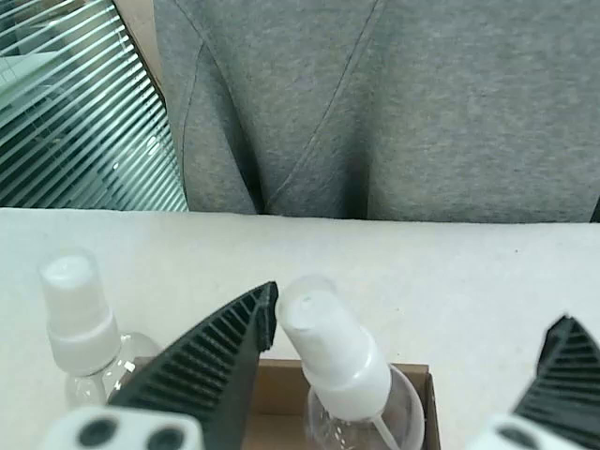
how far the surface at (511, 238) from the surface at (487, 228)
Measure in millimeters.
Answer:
19 mm
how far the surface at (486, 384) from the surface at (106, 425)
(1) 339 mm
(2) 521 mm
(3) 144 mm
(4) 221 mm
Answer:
(4)
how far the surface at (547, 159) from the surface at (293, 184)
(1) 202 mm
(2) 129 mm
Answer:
(1)
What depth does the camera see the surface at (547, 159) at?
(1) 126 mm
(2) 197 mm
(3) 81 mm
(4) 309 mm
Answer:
(4)
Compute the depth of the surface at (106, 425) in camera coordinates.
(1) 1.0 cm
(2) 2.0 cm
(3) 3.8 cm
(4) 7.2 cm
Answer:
(4)
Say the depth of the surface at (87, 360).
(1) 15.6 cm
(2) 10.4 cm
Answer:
(1)
